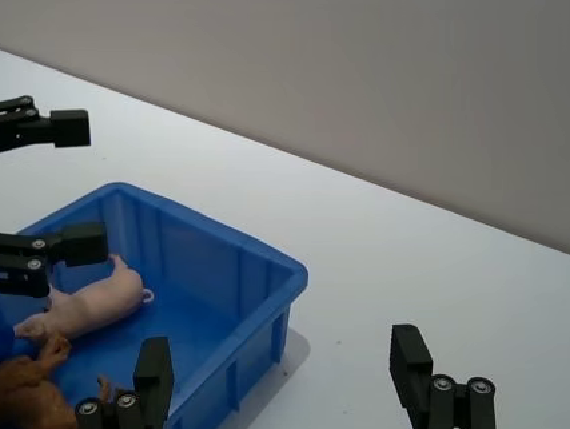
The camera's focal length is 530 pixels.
<question>From the camera, how far is point column 92, row 86?</question>
<answer>In camera coordinates, point column 92, row 86 has a depth of 72.2 centimeters.</answer>
<question>Estimate the camera's range to point column 187, row 426.</question>
<answer>In this image, the depth of point column 187, row 426 is roughly 27.4 centimeters.</answer>
<question>How far are point column 306, row 158 and point column 151, row 91 from each other?</question>
<answer>In the real scene, point column 306, row 158 and point column 151, row 91 are separated by 23.9 centimeters, point to point.</answer>
<question>What distance separates point column 306, row 158 from the camera?</question>
<answer>Point column 306, row 158 lies at roughly 59.9 centimeters from the camera.</answer>
<question>Point column 325, row 150 farther than point column 479, row 12 by?</question>
<answer>From the camera, point column 325, row 150 is more distant than point column 479, row 12 by 14.6 centimeters.</answer>
<question>Distance, point column 479, row 12 to point column 345, row 145?</question>
<answer>The direct distance between point column 479, row 12 and point column 345, row 145 works out to 18.5 centimeters.</answer>
